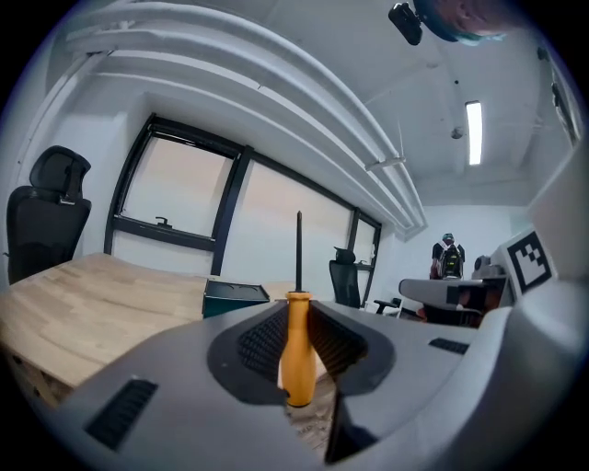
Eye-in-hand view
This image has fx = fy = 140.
(1) Depth ordering question: point (265, 244) in front of point (331, 208) relative to the camera? (Y/N)
Solution: Y
(2) Tell me how far into the scene point (404, 293) sits, measured from the camera. Answer in meters. Leave out the unit.
Solution: 0.14
(3) Can you tell if point (347, 246) is more than 3 m away from the camera? (Y/N)
Solution: N
(4) the depth at point (339, 180), in meters? Leave out the unit.
Solution: 1.37
(5) Guess how far point (349, 200) is from the lens. Answer in meters. Leave out the unit.
Solution: 1.77
(6) How far away does point (224, 177) sit from the point where this was shot, in meters? Leave out the unit.
Solution: 1.01
(7) what is distance between point (404, 293) and point (349, 200)
Answer in meters. Leave out the unit.
Solution: 1.82
